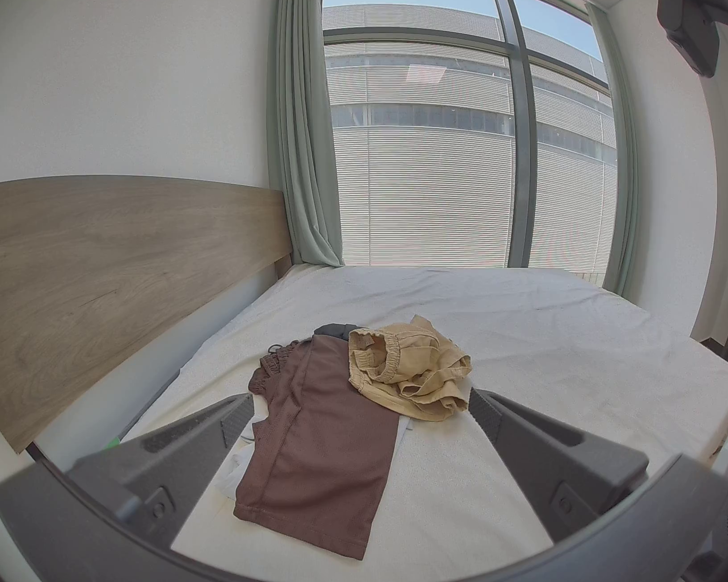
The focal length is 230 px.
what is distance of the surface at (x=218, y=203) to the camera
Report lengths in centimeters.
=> About 69.8 cm from the camera.
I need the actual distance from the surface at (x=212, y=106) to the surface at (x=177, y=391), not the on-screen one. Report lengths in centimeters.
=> Around 96.8 cm.
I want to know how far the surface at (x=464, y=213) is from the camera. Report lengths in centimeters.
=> Its depth is about 147.3 cm.
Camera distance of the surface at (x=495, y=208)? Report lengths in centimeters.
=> 146.1 cm, roughly.
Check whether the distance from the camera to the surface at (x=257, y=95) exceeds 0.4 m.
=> yes
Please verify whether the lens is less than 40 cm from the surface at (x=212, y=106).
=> no
